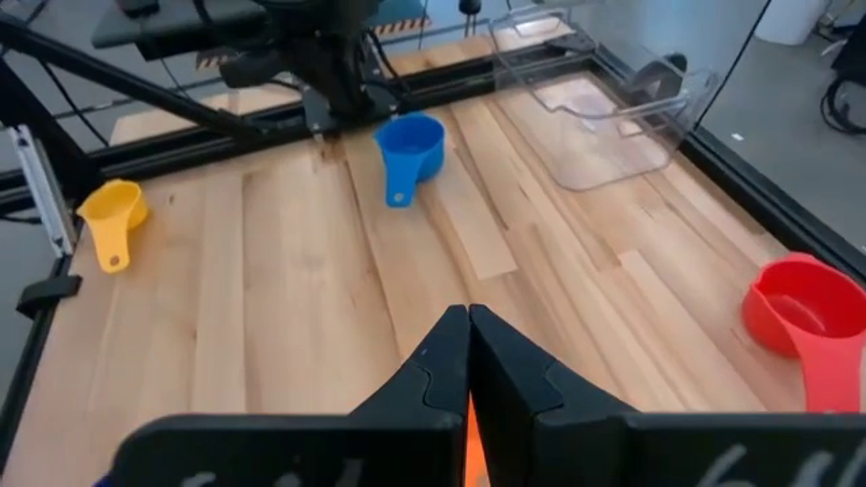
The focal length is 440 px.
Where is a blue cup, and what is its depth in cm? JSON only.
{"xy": [410, 137], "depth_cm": 53.7}
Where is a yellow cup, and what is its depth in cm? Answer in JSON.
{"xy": [112, 210], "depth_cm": 51.4}
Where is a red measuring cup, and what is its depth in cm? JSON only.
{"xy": [804, 303], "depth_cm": 37.3}
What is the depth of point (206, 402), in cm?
37.8
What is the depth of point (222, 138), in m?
0.60
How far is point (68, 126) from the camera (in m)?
0.59
